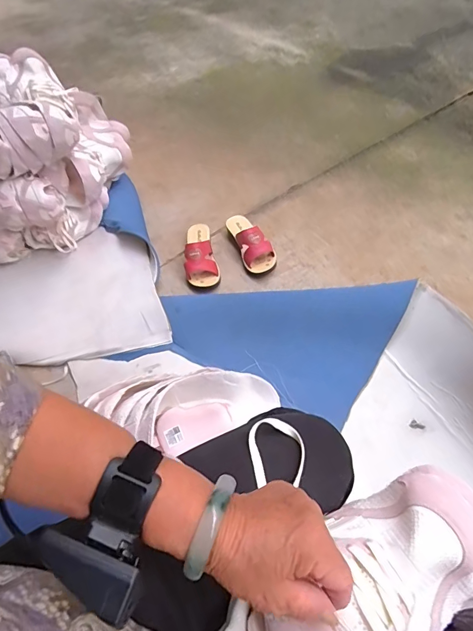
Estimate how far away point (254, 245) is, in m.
1.03
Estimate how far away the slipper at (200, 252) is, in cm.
106.3
